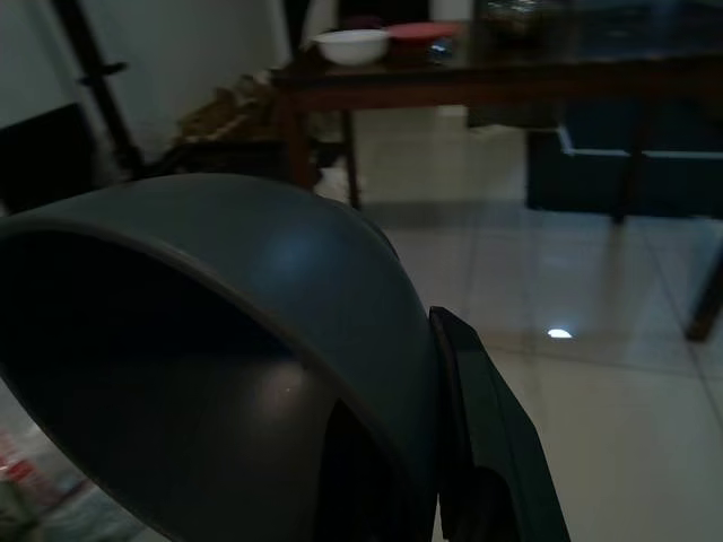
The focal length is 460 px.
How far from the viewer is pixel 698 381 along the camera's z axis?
3.306 feet

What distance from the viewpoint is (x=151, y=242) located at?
2.40 inches

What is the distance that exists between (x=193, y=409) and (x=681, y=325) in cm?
134.3

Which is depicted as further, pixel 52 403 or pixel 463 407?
pixel 52 403

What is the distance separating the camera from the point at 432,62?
34.57 inches

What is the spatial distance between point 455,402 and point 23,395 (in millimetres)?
84

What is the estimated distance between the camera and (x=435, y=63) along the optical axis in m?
0.869

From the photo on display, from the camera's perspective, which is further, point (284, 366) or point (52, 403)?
point (284, 366)

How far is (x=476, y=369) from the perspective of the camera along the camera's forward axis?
0.076m

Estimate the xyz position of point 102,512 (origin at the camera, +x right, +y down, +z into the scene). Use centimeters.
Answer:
(-45.6, 43.3, 80.5)

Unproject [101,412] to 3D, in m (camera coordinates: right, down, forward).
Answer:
(-0.061, 0.034, 0.106)

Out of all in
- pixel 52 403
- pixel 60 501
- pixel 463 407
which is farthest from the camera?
pixel 60 501

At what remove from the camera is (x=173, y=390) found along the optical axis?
121 millimetres

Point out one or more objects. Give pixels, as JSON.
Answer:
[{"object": "bowl", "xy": [226, 339]}]

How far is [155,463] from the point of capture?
11.2 cm

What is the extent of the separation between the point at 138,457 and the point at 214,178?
0.074 metres

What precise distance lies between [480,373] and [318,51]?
1.036 m

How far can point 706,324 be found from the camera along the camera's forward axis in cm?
106.4
